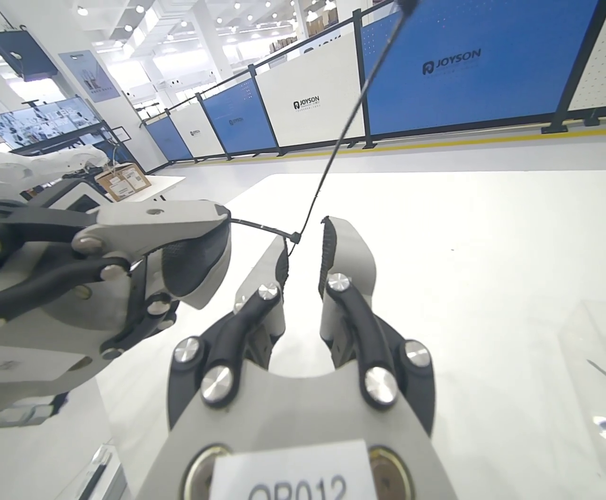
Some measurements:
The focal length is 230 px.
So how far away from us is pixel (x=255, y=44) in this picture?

I'd say 450.0 centimeters.

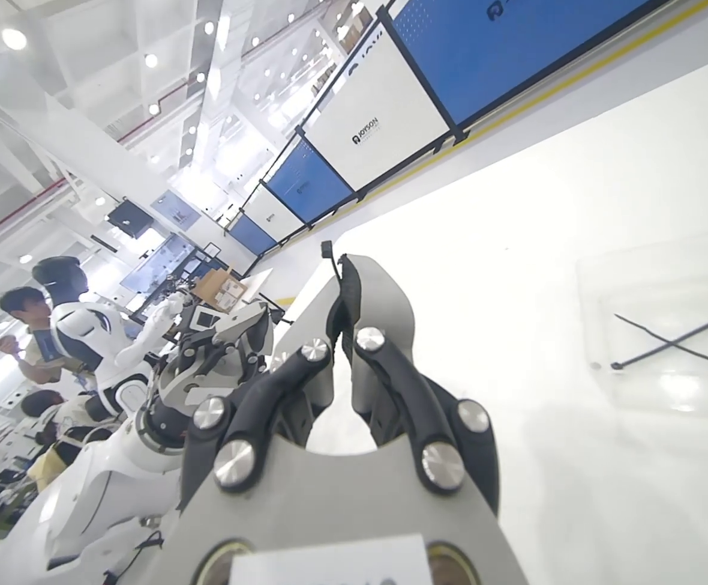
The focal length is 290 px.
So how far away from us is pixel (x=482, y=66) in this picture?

I'd say 179.9 centimeters.

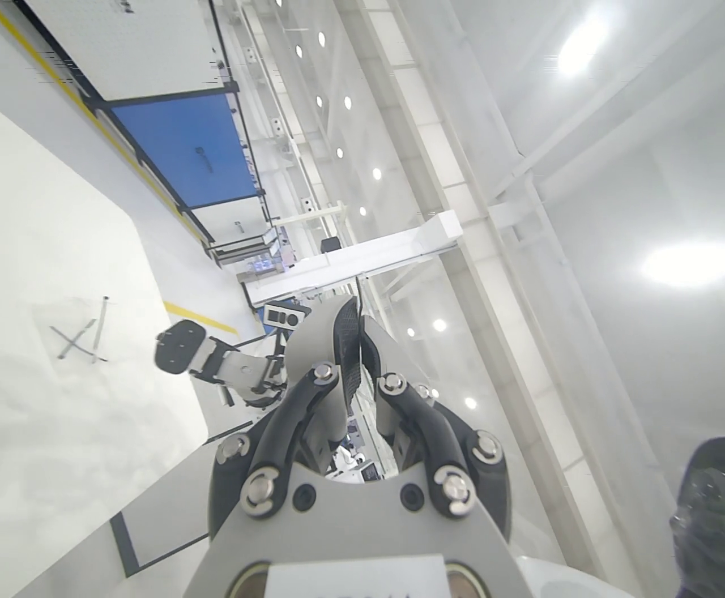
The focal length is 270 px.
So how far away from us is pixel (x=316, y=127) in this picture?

I'd say 506.2 centimeters.

